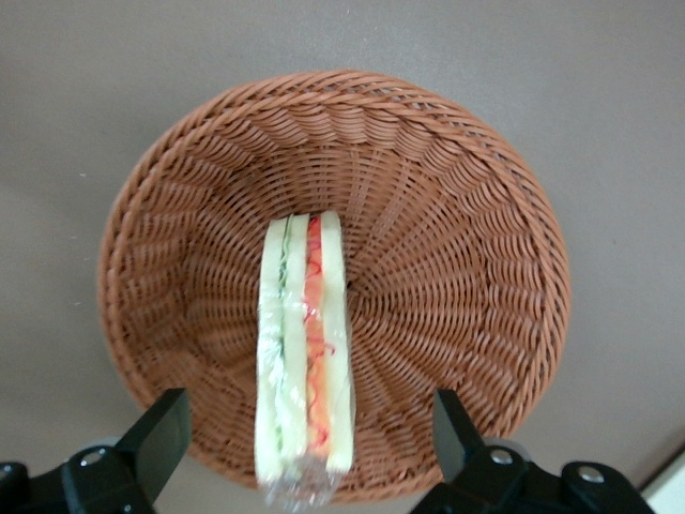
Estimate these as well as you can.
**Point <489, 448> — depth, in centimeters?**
10.8cm

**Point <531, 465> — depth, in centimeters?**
10.7cm

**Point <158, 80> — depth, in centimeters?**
26.6cm

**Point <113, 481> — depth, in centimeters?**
9.5cm

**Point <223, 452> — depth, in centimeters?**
30.2cm

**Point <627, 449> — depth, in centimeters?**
35.4cm

